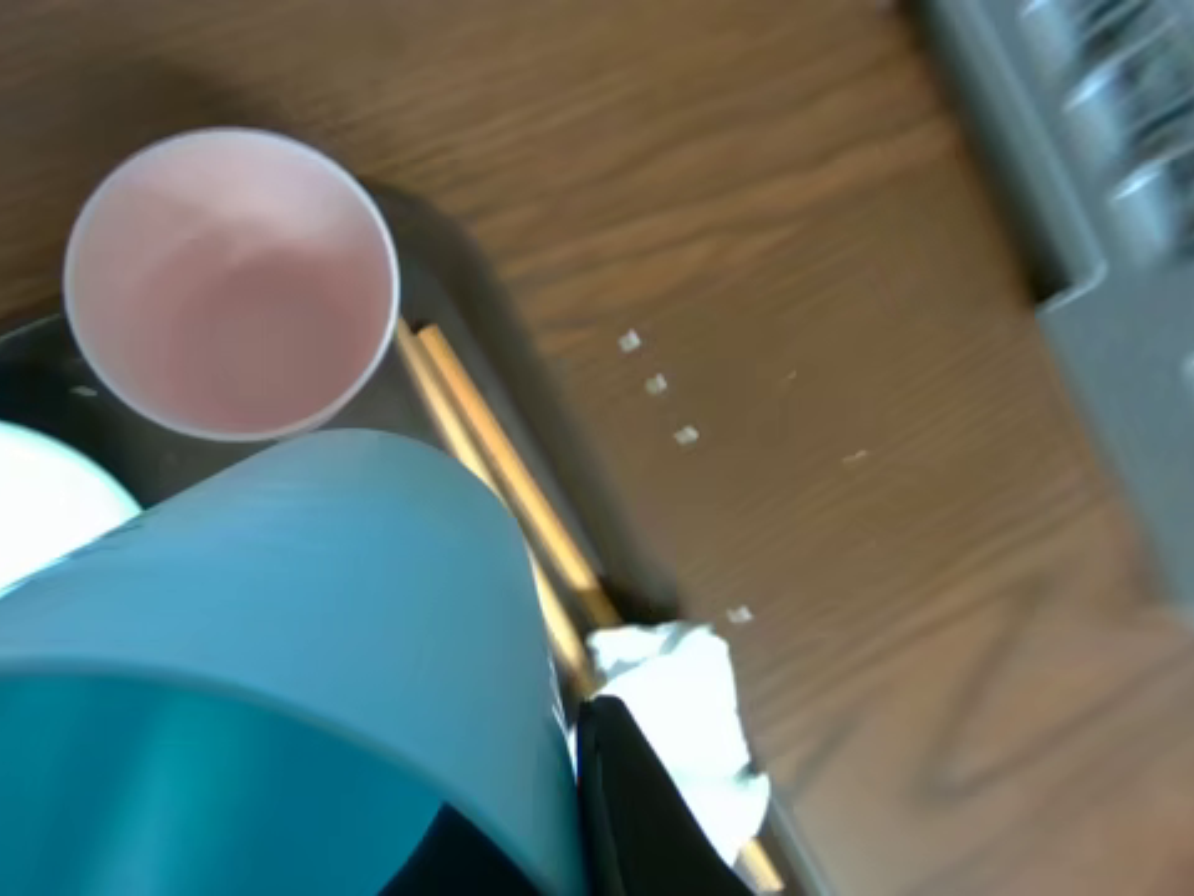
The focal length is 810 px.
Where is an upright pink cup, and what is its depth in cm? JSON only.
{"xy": [230, 282], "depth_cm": 26.4}
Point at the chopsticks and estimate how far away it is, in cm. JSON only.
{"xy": [506, 486], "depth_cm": 28.5}
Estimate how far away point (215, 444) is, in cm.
26.6
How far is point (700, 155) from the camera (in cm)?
32.6
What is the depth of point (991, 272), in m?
0.36
